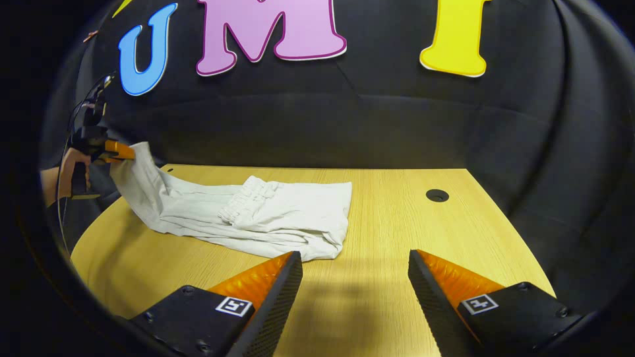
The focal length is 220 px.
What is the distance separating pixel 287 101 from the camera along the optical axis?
18.01 inches

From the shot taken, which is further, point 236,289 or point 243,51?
point 243,51

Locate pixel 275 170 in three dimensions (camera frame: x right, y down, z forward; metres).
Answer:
(-0.121, -0.025, 0.606)

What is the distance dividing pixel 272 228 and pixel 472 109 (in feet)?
1.705

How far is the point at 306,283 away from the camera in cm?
27.6

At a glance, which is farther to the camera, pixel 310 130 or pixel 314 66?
pixel 310 130

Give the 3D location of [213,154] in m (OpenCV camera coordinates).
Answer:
(-0.339, -0.079, 0.621)

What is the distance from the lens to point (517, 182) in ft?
1.284

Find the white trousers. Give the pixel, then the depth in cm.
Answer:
(255, 220), 35.9 cm

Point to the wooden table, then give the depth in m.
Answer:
(387, 217), 0.390 m

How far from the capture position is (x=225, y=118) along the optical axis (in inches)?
20.27

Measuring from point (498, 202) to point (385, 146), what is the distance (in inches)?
16.29

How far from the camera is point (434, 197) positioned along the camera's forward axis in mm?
419

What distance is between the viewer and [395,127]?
455 millimetres

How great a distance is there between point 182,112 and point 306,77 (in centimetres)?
40.2

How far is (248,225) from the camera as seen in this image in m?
0.354

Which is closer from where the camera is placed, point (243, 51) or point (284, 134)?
point (243, 51)

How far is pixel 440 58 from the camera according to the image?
1.013 ft

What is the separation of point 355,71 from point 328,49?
0.262ft
